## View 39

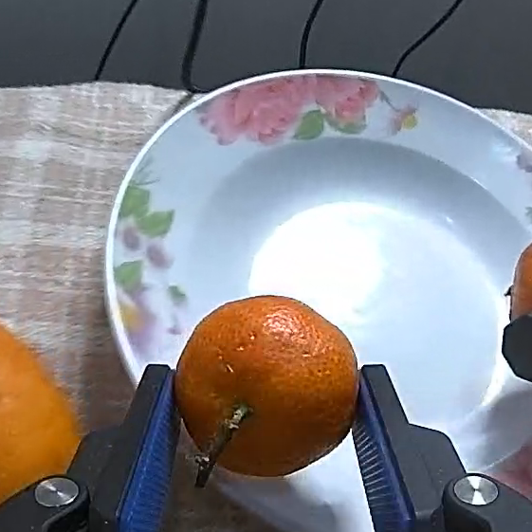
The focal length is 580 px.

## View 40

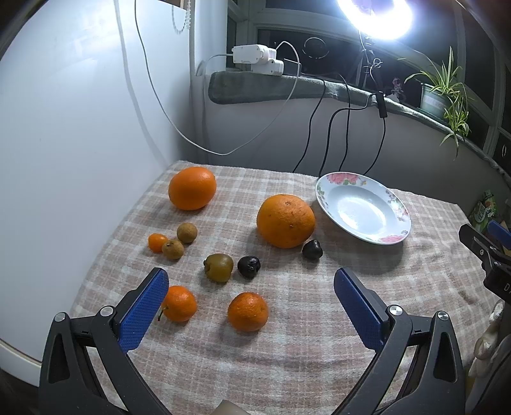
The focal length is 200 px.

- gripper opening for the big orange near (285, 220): 7.2 cm
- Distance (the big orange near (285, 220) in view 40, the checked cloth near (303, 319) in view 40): 11.3 cm
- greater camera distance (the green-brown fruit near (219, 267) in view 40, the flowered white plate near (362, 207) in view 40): The flowered white plate
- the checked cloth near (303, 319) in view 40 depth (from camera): 17.6 cm
